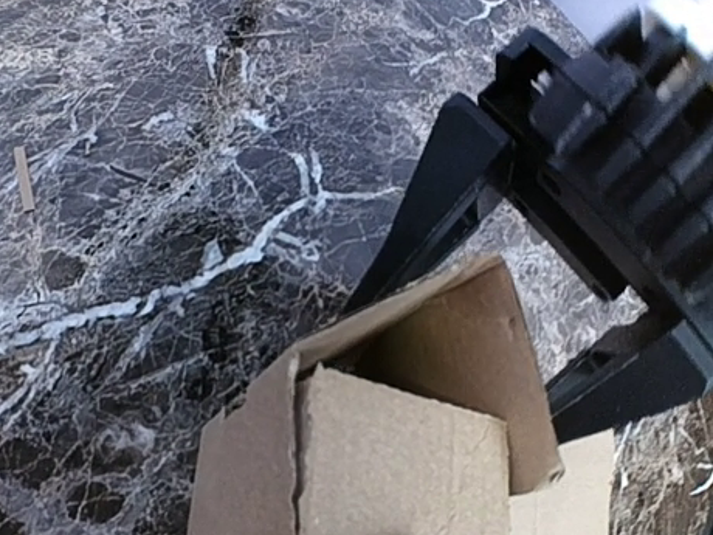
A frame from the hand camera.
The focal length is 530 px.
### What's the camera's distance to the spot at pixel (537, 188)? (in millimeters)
161 mm

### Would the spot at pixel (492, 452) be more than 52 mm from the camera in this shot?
Yes

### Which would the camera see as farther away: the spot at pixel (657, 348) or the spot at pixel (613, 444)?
The spot at pixel (613, 444)

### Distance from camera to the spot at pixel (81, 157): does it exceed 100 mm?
Yes

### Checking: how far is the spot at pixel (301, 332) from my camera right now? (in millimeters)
210 mm

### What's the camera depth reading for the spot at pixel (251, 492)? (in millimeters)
101 mm

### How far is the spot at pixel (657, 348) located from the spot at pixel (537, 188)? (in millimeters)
67 mm

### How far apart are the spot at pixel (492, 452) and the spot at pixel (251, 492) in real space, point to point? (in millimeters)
56 mm

